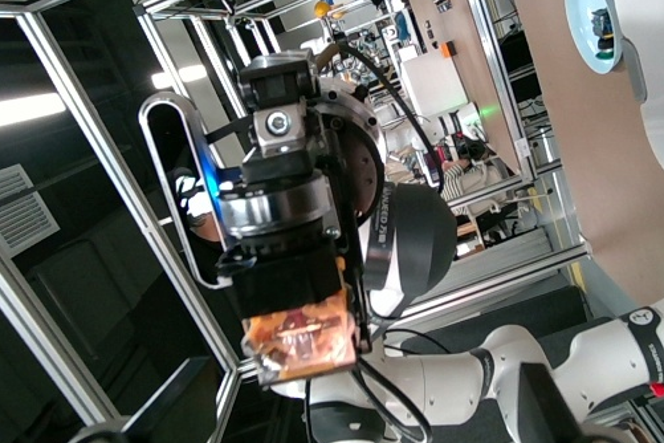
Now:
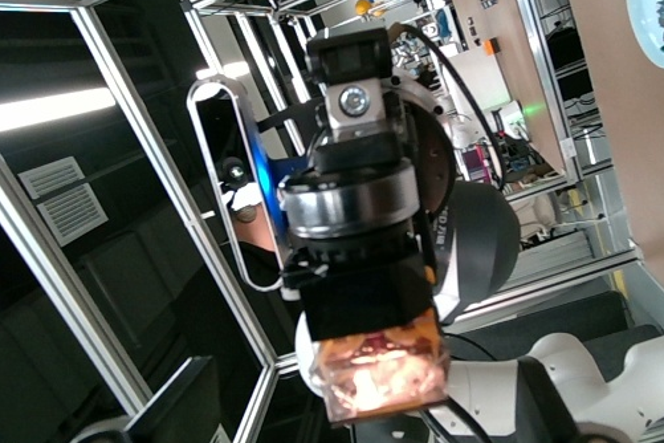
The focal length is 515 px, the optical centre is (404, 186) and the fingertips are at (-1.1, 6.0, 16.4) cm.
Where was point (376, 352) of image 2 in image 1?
[297, 326]
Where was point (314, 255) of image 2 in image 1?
[245, 250]
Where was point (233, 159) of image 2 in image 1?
[183, 170]
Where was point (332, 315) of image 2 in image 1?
[258, 297]
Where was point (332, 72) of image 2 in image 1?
[261, 98]
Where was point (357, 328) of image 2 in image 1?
[279, 306]
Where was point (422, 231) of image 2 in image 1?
[349, 229]
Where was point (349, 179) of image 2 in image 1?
[270, 188]
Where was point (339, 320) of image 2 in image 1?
[265, 301]
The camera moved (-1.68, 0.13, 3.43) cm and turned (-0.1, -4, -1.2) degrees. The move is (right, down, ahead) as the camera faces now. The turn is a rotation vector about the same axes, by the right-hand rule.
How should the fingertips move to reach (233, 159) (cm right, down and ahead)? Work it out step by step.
In image 1: (183, 170)
Lens distortion: small
Without the rotation = (183, 170) rotated by (0.1, 4, 1.2) degrees = (225, 165)
Parallax in x = 225 − 233 = -8 px, too small to triangulate
Depth ≈ 26.5 cm
Right of the camera = (x − centre x) × depth / focal length = (233 − 404) × 26.5 / 515 = -8.8 cm
Down from the camera = (y − centre y) × depth / focal length = (159 − 186) × 26.5 / 515 = -1.4 cm
From the fingertips = (right, down, depth) − fingertips = (-8.8, -1.4, 26.5) − (-1.1, 6.0, 16.4) = (-7.7, -7.4, 10.1) cm
Between the fingers? no
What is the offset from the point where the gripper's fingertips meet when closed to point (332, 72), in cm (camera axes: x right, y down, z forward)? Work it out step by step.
In image 1: (261, 98)
Lens distortion: small
Without the rotation = (261, 98) rotated by (0.1, 4, 1.2) degrees = (301, 96)
Parallax in x = 301 − 332 = -31 px
Pixels from centre = 301 − 404 = -103 px
Depth = (focal length × move right − pixels from centre × move ahead) / parallax = (515 × (-1.68) − (-103) × 3.43) / (-31) = (-865.2 − (-353.29)) / (-31) = -511.91 / (-31) = 16.5 cm
Right of the camera = (x − centre x) × depth / focal length = (332 − 404) × 16.5 / 515 = -2.3 cm
Down from the camera = (y − centre y) × depth / focal length = (72 − 186) × 16.5 / 515 = -3.7 cm
From the fingertips = (right, down, depth) − fingertips = (-2.3, -3.7, 16.5) − (-1.1, 6.0, 16.4) = (-1.2, -9.7, 0.1) cm
Between the fingers? no
